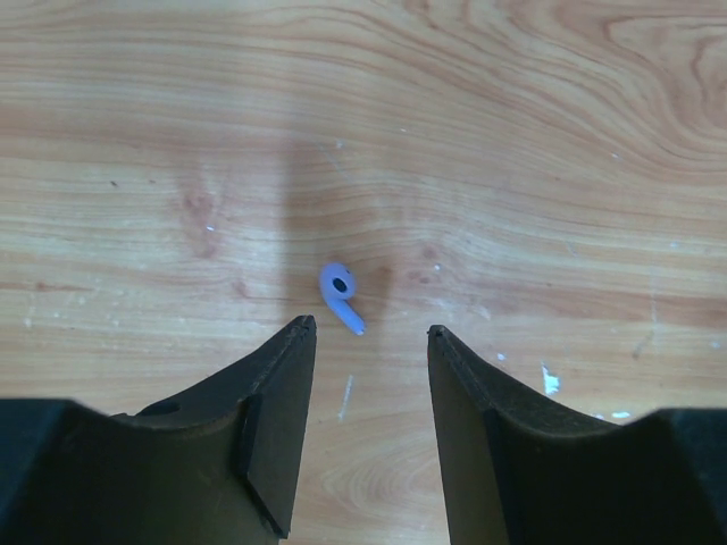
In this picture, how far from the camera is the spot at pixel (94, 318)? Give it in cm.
17.7cm
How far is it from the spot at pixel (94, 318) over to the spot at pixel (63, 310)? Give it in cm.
1.2cm
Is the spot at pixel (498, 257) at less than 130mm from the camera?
no
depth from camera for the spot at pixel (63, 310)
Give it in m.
0.175m
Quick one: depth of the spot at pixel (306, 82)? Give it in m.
0.163m
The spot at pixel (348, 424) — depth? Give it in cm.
19.9cm
